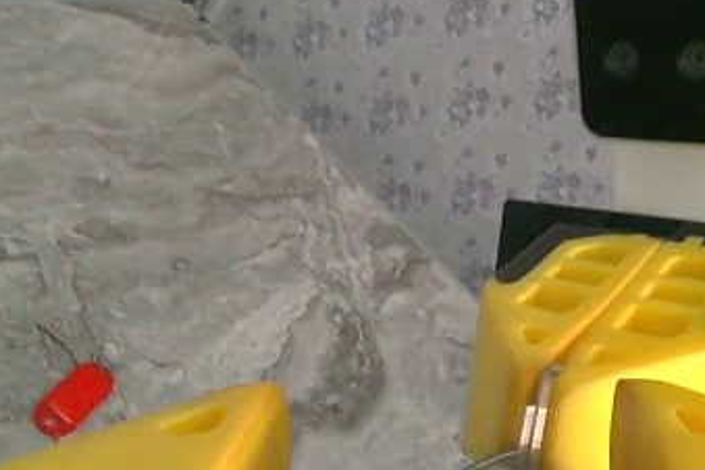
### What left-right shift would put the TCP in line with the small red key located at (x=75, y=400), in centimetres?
left: 18.7 cm

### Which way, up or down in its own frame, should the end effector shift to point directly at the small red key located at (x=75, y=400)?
down

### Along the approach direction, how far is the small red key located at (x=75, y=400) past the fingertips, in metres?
0.239 m

